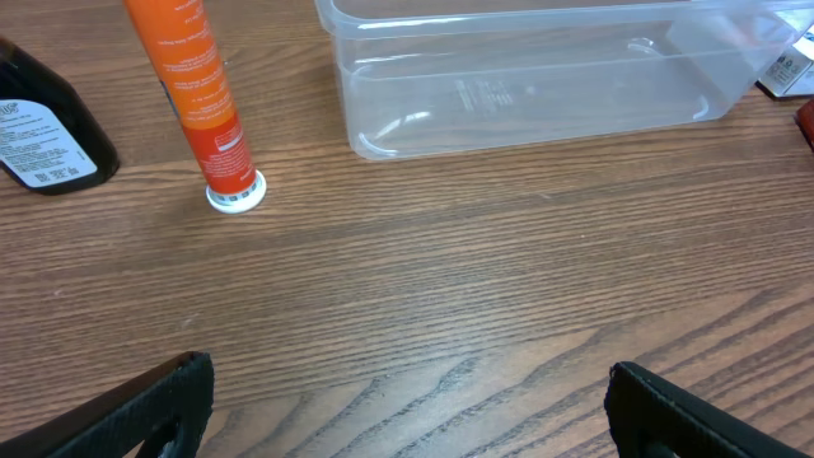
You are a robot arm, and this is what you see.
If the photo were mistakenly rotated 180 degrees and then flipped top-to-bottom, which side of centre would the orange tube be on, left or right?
right

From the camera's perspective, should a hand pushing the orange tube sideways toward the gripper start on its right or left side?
left

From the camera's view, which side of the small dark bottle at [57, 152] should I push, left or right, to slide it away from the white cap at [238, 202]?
right

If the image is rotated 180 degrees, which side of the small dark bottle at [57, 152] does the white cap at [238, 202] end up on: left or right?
left

